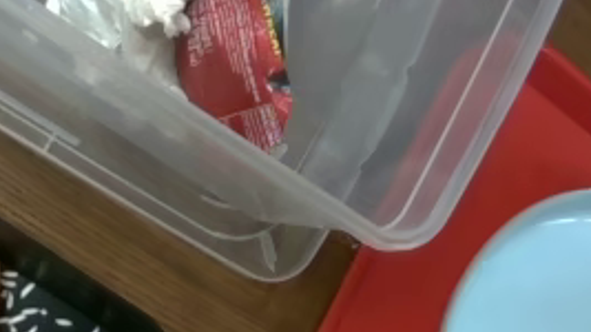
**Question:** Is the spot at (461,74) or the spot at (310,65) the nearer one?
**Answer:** The spot at (461,74).

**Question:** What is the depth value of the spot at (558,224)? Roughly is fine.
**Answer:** 38 centimeters.

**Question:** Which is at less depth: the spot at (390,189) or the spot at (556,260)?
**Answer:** The spot at (390,189).

